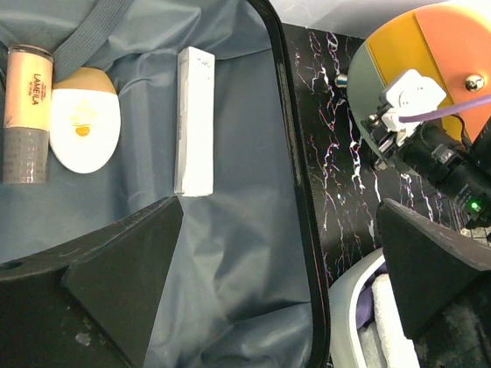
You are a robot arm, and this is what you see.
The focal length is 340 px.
L/R offset to the long white box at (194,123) from the tips? No need to be exact. Don't use digits. Answer: Left: nine centimetres.
How far is the beige tube laterally from where the fingertips are? No need to be exact. Don't use digits. Answer: Left: twenty-one centimetres.
what depth is the beige tube at
No need to be exact. Don't use digits. Answer: Twenty-eight centimetres.
